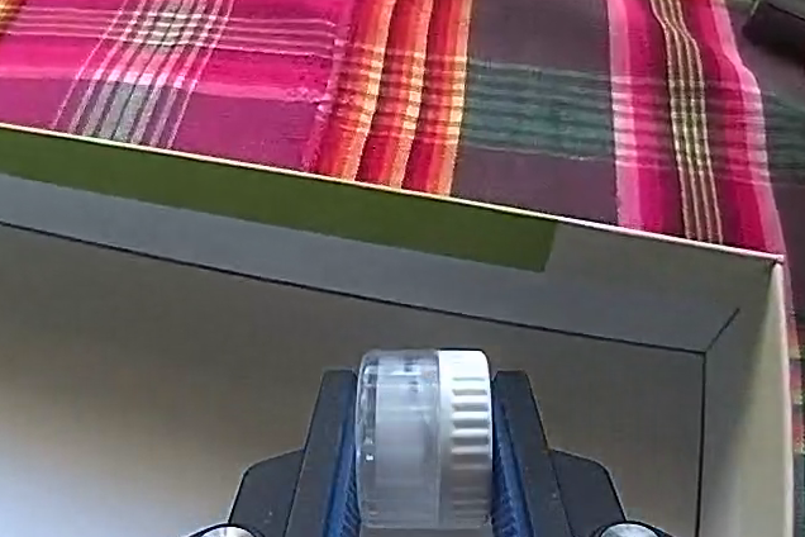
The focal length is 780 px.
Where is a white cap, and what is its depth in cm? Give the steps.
Pixel: (424, 404)
Edge pixels: (423, 351), (423, 527)
Size in the image = 527 − 351 = 176 px
Actual size ≈ 2.5 cm
Distance from the camera = focal length × actual size / size in the image = 780 × 2.5 / 176 = 11.1 cm
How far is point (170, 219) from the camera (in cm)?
14.0
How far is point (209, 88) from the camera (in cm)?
18.3
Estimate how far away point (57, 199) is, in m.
0.14
